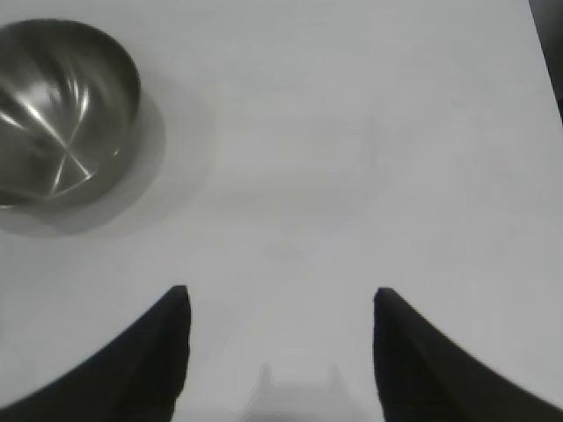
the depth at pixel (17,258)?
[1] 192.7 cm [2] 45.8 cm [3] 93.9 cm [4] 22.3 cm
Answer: 2
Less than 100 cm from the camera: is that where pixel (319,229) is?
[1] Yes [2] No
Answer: 1
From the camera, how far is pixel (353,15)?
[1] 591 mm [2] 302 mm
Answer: 1
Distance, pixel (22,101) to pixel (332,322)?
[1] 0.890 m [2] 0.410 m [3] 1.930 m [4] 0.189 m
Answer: 2
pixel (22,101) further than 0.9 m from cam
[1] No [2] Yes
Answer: 1
